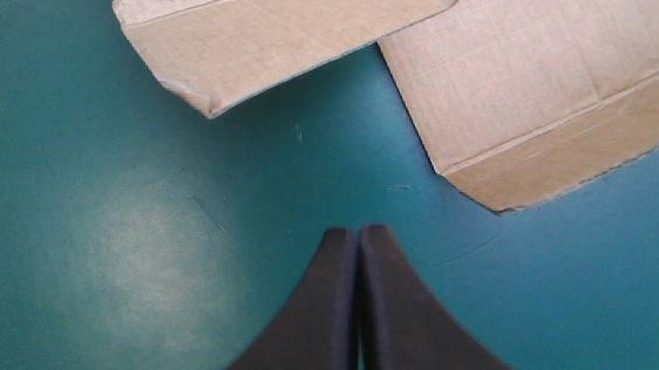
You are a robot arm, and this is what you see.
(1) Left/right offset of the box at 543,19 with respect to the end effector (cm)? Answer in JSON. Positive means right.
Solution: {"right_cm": 8.2}
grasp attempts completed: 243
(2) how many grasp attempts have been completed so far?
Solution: 243 grasp attempts
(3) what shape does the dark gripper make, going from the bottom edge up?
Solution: a tapering wedge, split down the middle
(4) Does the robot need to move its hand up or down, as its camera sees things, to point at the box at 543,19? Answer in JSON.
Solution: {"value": "up"}
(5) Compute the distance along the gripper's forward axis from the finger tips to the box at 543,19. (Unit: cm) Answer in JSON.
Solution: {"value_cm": 14.6}
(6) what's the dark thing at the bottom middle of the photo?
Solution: the robot's gripper fingers
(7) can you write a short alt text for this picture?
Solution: a dark gripper points toward some brown pieces at the top of a scuffed, dark teal surface.
